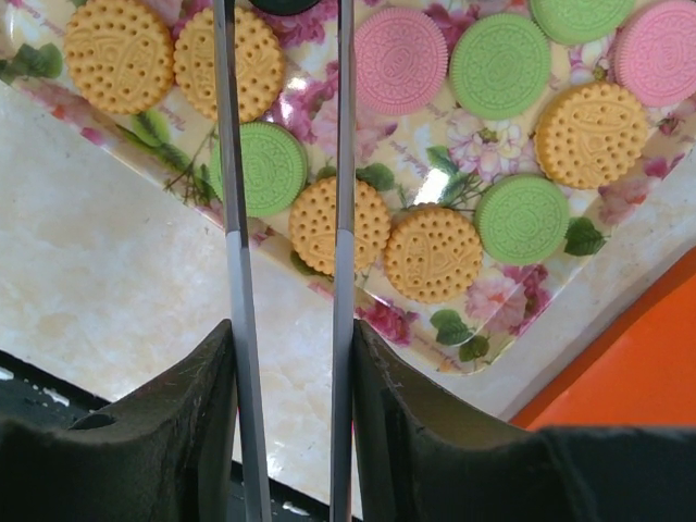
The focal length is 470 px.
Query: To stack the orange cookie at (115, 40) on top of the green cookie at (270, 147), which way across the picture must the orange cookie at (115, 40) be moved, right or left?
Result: right
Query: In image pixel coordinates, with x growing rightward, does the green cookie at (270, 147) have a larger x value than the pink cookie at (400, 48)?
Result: no
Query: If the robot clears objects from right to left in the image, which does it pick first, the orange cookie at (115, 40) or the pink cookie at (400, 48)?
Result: the pink cookie
